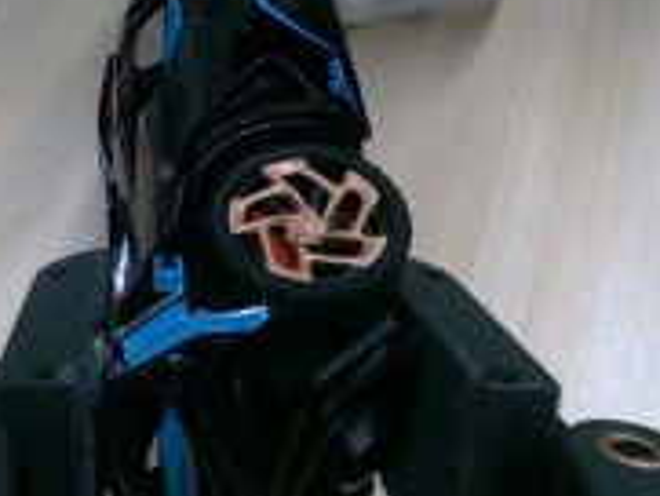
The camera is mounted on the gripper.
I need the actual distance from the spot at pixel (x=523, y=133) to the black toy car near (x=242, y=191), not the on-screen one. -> Around 12.6 cm, point to point.
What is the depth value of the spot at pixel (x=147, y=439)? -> Around 8.5 cm.
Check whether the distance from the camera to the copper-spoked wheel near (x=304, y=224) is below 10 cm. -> yep
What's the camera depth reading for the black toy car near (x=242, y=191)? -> It's 7.7 cm away.
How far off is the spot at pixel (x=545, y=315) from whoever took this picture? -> About 16.1 cm.
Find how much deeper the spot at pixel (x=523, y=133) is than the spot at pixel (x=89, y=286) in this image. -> It's 10.5 cm farther away.
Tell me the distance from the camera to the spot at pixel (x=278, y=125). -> The spot at pixel (x=278, y=125) sits about 8.6 cm away.
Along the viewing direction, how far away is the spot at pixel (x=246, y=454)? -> Roughly 8.2 cm from the viewpoint.
